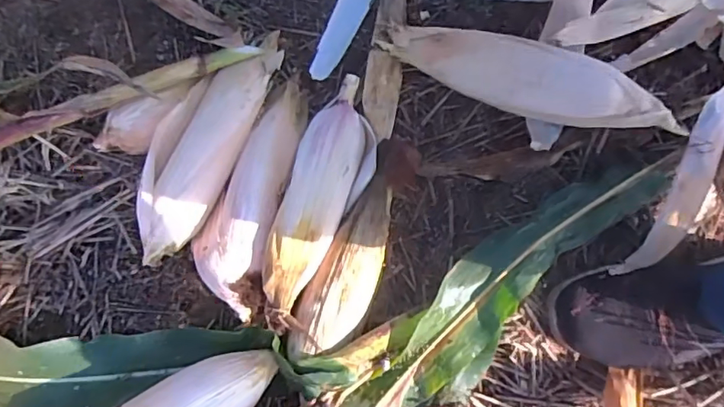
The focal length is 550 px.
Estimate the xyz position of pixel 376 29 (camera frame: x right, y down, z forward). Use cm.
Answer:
(1.5, -19.0, 59.5)

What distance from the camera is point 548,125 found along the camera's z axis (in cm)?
58.1

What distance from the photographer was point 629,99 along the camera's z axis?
1.761 feet

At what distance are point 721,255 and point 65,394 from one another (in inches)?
26.25

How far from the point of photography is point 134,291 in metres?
0.550

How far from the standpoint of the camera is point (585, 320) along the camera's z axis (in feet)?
1.702

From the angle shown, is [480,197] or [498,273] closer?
[498,273]

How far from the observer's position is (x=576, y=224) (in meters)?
0.541

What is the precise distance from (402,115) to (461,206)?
0.122 m

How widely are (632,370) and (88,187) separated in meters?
0.592

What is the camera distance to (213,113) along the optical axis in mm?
540

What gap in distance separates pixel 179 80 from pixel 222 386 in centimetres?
29.9

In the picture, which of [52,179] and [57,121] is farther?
[52,179]

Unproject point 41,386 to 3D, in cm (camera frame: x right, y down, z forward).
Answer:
(-30.8, 17.6, 52.5)

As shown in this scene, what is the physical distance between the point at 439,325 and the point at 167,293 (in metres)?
0.274

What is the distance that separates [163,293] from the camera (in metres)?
0.552

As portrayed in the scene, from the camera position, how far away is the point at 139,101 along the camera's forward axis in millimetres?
543

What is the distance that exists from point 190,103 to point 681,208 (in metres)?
0.504

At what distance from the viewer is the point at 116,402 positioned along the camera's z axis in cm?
51.6

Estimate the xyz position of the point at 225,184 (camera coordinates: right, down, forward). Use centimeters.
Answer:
(-14.1, -2.0, 56.3)

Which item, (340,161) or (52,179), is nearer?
(340,161)
